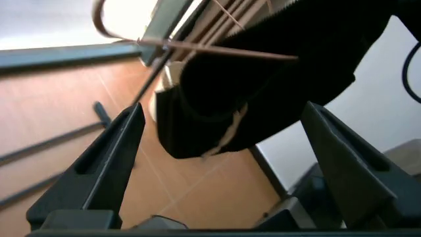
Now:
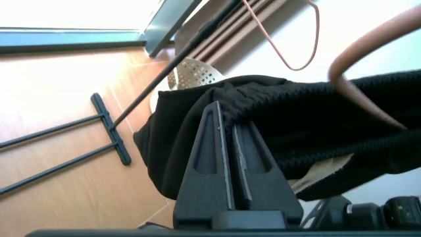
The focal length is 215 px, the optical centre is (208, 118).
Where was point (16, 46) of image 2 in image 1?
[23, 64]
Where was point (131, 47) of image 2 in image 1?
[128, 59]
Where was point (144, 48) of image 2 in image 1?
[140, 58]
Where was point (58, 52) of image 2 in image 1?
[60, 67]
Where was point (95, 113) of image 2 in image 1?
[97, 120]
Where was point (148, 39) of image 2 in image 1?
[142, 49]
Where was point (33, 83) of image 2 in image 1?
[40, 96]
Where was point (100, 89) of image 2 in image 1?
[101, 97]
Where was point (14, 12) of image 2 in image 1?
[20, 34]
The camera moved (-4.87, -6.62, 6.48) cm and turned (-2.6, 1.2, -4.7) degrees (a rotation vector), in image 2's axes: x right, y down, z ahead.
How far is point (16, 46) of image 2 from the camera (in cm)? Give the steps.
Match in image 1: (23, 64)
Lens distortion: small
Without the rotation = (23, 64) rotated by (2.6, -1.2, 4.7) degrees = (18, 37)
Parallax in y = 37 - 46 = -9 px, too small to triangulate
Estimated depth ≈ 92.6 cm
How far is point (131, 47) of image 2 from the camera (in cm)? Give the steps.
Match in image 1: (128, 59)
Lens distortion: small
Without the rotation = (128, 59) rotated by (2.6, -1.2, 4.7) degrees = (127, 41)
Parallax in y = 41 - 47 = -6 px, too small to triangulate
Estimated depth ≈ 138.3 cm
